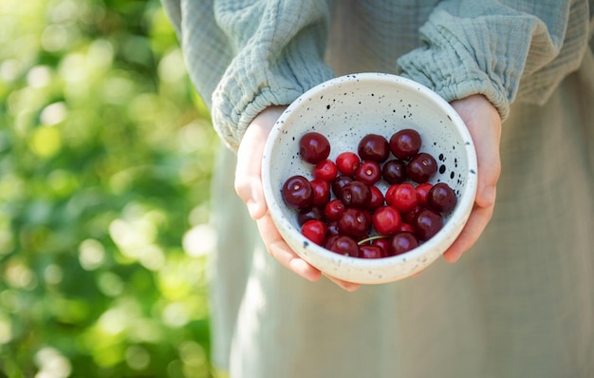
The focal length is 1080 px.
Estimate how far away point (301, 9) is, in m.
0.717
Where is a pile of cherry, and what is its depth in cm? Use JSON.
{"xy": [361, 200], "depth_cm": 72.8}
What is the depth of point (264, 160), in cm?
68.0
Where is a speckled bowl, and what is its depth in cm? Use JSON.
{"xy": [343, 134], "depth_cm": 75.1}
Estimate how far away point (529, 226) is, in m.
0.859
